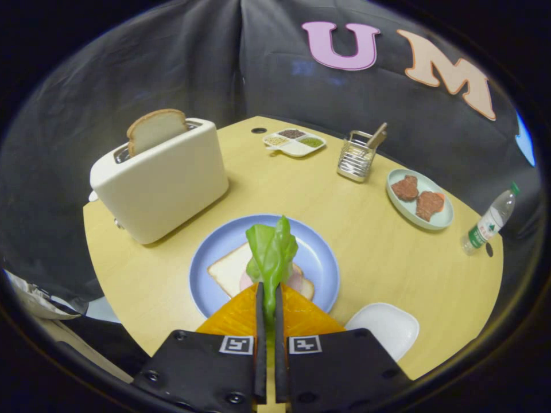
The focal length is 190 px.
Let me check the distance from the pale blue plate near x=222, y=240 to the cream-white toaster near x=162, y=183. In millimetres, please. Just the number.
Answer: 140
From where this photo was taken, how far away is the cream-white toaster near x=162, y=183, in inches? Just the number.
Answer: 9.5
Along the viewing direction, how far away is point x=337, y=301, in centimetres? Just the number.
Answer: 23.5
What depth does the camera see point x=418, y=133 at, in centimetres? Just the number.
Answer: 45.2
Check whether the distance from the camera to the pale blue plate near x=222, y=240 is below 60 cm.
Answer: Yes
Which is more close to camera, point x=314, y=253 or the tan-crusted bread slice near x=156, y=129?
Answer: tan-crusted bread slice near x=156, y=129
